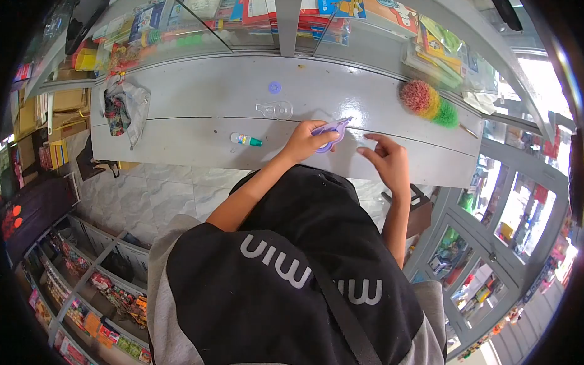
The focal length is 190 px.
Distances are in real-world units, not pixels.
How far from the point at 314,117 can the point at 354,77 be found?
15.1cm

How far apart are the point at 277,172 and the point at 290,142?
0.189 feet

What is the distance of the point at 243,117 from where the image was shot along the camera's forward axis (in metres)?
0.435

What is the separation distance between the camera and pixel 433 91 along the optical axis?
0.353 meters

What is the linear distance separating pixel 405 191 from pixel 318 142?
0.172 metres

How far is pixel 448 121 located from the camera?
15.95 inches

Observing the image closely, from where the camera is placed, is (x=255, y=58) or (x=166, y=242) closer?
(x=166, y=242)

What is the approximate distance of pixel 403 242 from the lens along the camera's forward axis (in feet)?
1.016

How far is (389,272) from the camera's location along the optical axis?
0.632 ft

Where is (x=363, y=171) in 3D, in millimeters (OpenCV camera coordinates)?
(194, -29, 493)

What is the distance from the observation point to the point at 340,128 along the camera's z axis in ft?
1.084

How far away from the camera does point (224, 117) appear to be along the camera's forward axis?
0.435 meters

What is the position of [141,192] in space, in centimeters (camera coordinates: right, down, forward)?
(-144.0, 10.7, 140.5)

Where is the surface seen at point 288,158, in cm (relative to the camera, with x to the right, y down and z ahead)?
(-0.6, -4.1, 33.4)

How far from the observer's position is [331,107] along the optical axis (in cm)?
43.2

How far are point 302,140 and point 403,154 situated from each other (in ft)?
0.585

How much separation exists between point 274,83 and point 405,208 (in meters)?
0.387

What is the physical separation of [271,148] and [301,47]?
26.4 centimetres

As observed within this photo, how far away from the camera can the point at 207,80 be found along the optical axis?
395mm
